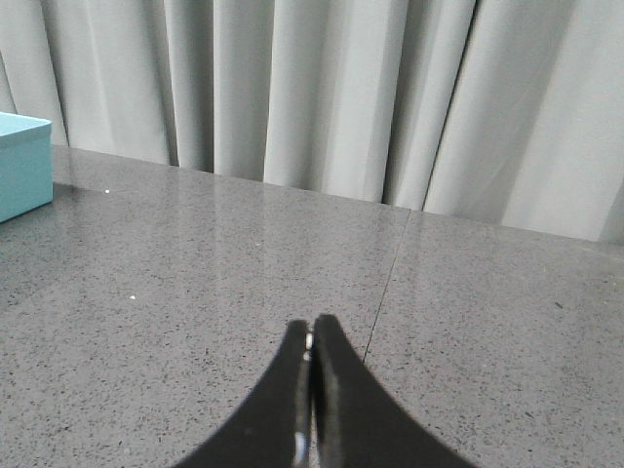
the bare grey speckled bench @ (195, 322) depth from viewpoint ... 411 mm
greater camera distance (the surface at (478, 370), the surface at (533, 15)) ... the surface at (533, 15)
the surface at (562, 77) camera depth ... 593 mm
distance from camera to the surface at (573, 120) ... 601 mm
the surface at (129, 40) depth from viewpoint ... 722 mm
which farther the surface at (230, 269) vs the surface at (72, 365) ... the surface at (230, 269)
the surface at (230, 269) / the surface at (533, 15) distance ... 456 mm
